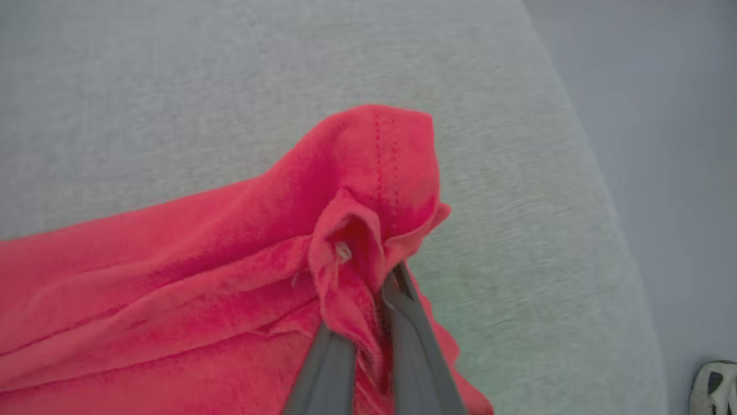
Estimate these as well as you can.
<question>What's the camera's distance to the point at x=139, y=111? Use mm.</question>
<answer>169</answer>
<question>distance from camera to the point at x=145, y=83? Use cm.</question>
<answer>17.6</answer>
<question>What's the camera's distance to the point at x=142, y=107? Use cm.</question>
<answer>17.0</answer>
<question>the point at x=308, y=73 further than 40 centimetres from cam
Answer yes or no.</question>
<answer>no</answer>
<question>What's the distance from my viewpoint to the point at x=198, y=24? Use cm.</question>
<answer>19.1</answer>
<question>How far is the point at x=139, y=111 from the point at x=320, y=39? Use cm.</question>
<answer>12.2</answer>
